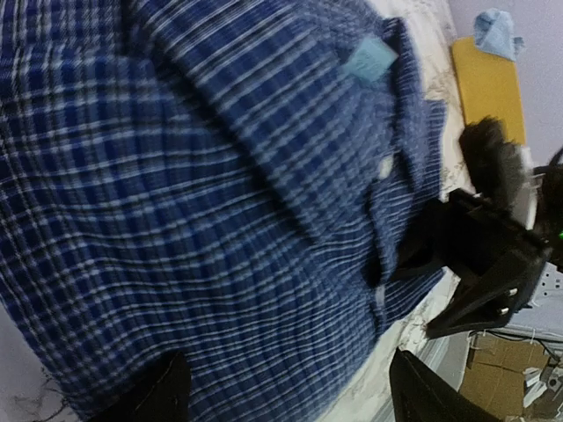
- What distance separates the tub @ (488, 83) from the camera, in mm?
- It's roughly 404mm from the lens.
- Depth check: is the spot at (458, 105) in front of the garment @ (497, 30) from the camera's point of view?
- no
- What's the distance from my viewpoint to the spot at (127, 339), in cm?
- About 8.4cm.
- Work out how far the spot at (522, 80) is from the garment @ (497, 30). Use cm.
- Around 26.4cm, point to point.
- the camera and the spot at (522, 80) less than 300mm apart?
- no
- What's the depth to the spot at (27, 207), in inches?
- Its depth is about 2.4in.
